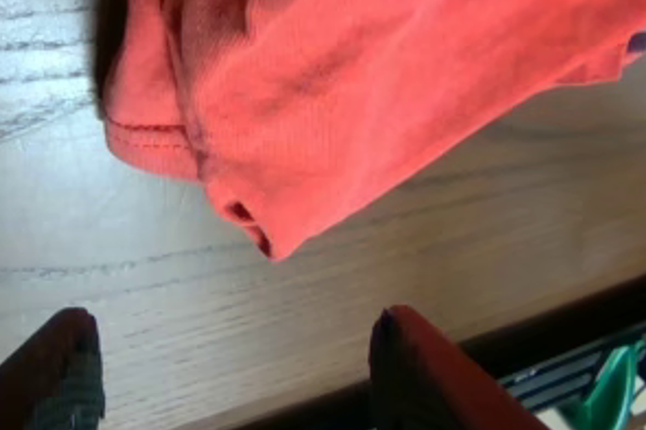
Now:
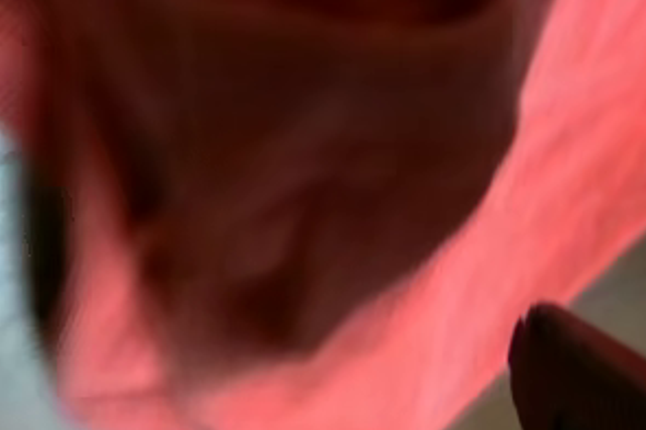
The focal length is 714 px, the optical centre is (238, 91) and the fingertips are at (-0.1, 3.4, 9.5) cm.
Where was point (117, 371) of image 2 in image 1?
[149, 103]
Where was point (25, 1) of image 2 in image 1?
out of view
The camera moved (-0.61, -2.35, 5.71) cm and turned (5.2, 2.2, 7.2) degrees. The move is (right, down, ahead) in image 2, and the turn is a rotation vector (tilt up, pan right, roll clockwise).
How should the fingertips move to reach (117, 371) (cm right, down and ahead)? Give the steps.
Match in image 1: (149, 103)
Lens distortion: small
With the camera's turn undone = (149, 103) rotated by (-5.2, -2.2, -7.2) degrees = (127, 181)
Parallax in y = 181 - 371 = -190 px
Pixels from centre = 181 - 91 = 90 px
Depth = (focal length · move down - pixels from centre · move ahead) / parallax = (714 · (-2.35) - 90 · 5.71) / (-190) = (-1677.9 - 513.9) / (-190) = -2191.8 / (-190) = 11.5 cm
Right of the camera = (x - centre x) · depth / focal length = (117 - 238) · 11.5 / 714 = -1.9 cm
Down from the camera = (y - centre y) · depth / focal length = (371 - 91) · 11.5 / 714 = 4.5 cm
From the fingertips = (right, down, depth) - fingertips = (-1.9, 4.5, 11.5) - (-0.1, 3.4, 9.5) = (-1.8, 1.1, 2.0) cm
Would closing now pinch that exact spot? no
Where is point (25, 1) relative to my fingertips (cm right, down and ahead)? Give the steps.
Match in image 1: out of view, so can't triangulate
Depth by eye ≈ 10.0 cm
Right of the camera = (x - centre x) · depth / focal length = (25 - 238) · 10.0 / 714 = -3.0 cm
Down from the camera = (y - centre y) · depth / focal length = (1 - 91) · 10.0 / 714 = -1.3 cm
From the fingertips = (right, down, depth) - fingertips = (-3.0, -1.3, 10.0) - (-0.1, 3.4, 9.5) = (-2.9, -4.7, 0.5) cm
Would closing now pinch that exact spot? no
